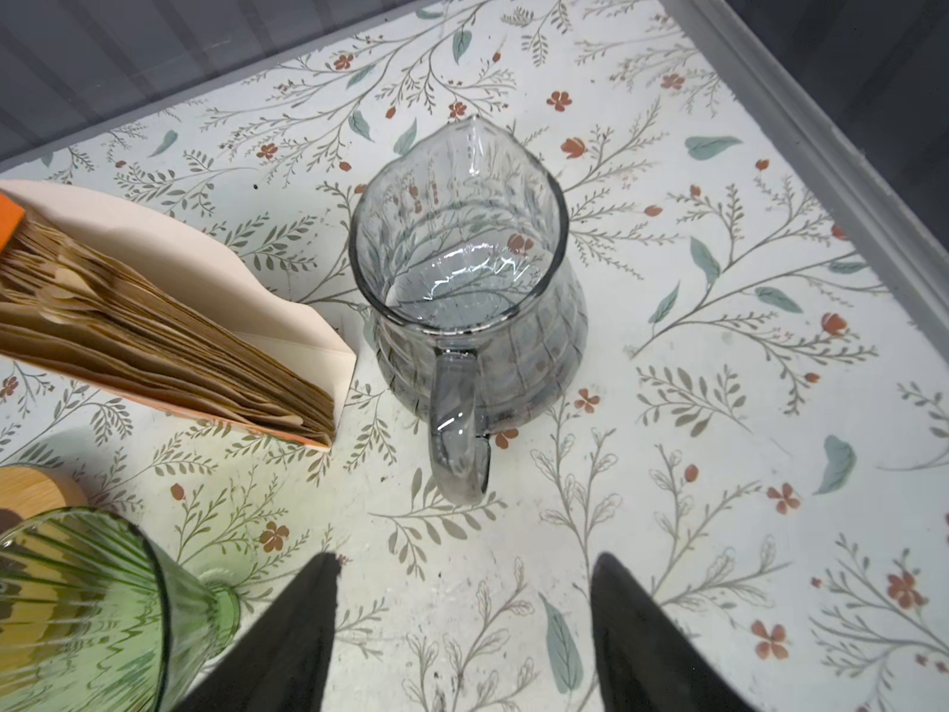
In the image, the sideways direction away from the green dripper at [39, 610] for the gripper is right.
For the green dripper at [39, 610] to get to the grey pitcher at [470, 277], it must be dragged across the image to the right.
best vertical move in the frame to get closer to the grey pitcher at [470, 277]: up
